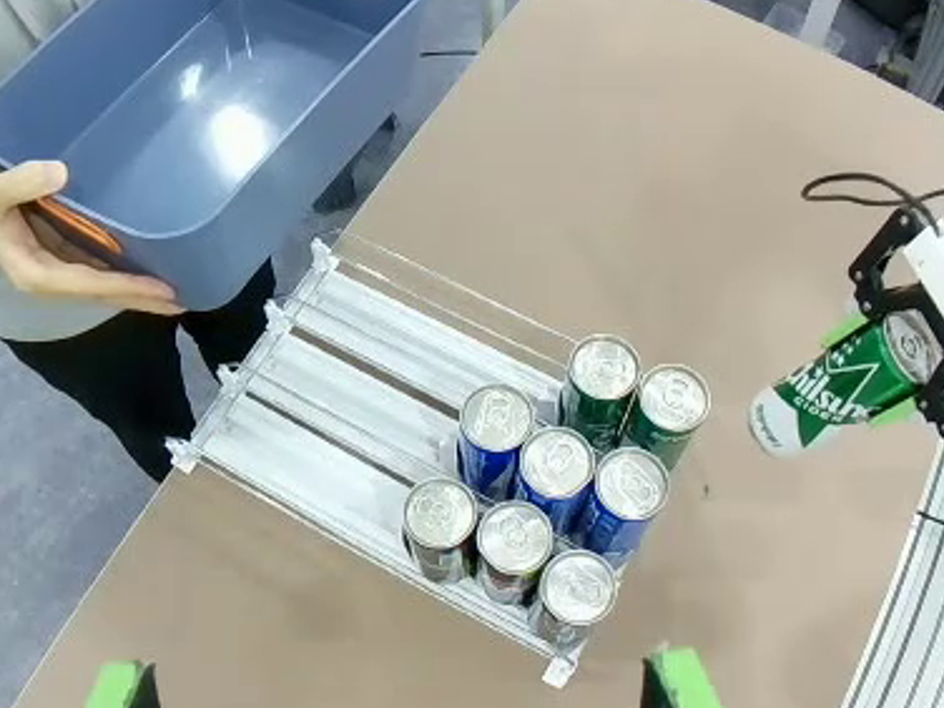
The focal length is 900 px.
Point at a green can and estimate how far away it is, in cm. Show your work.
Pixel: (603, 372)
Endpoints: (566, 380), (630, 401)
Size in pixels = √((630 − 566)² + (401 − 380)²) = 67 px
Actual size ≈ 4.9 cm
Distance = focal length × actual size / size in pixels = 900 × 4.9 / 67 = 65.8 cm
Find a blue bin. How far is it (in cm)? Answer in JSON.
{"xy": [234, 69], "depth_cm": 65.4}
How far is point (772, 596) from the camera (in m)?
0.695
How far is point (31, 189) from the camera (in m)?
0.480
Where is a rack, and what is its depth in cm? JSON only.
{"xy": [340, 410], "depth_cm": 77.8}
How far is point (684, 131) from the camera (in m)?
0.890
